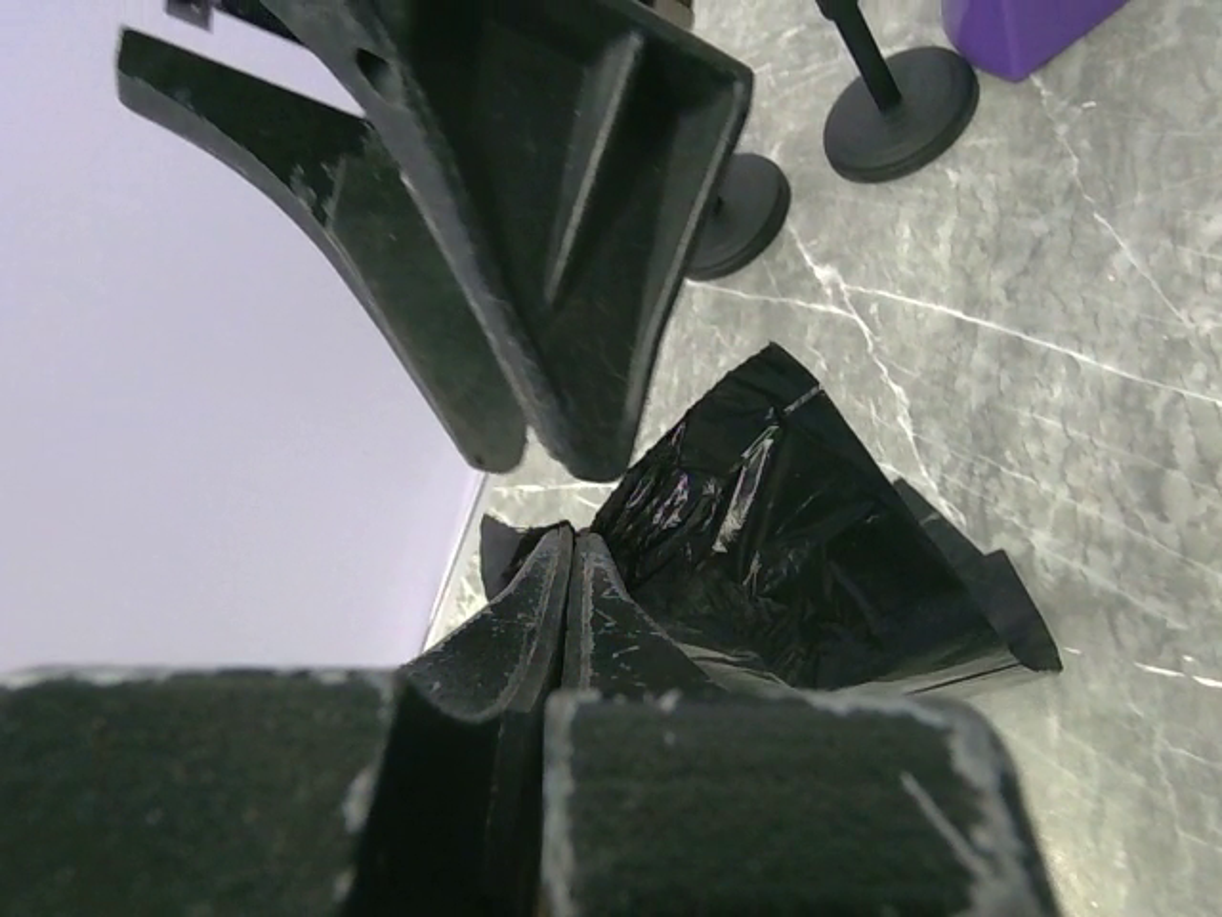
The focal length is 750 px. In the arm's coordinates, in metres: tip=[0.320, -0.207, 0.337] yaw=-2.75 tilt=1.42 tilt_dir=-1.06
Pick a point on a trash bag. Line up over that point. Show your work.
Trash bag: at (757, 533)
Spot straight below the gripper: (655, 587)
Gap right in the image ~ 0.022 m
Gap up in the image ~ 0.011 m
Image right, in the arm's axes = (cos(yaw), sin(yaw)) = (cos(-2.75), sin(-2.75)) = (-0.924, -0.382)
Image up, in the arm's axes = (-sin(yaw), cos(yaw)) = (0.382, -0.924)
Move = gap right * image right + gap up * image up = 0.022 * (-0.924, -0.382) + 0.011 * (0.382, -0.924) = (-0.016, -0.019) m
New position = tip + move = (0.320, -0.207) + (-0.016, -0.019) = (0.304, -0.226) m
Length of the move = sqrt((-0.016)**2 + (-0.019)**2) = 0.025 m
Already lined up (within 0.02 m)? 0.025 >= 0.02, so no
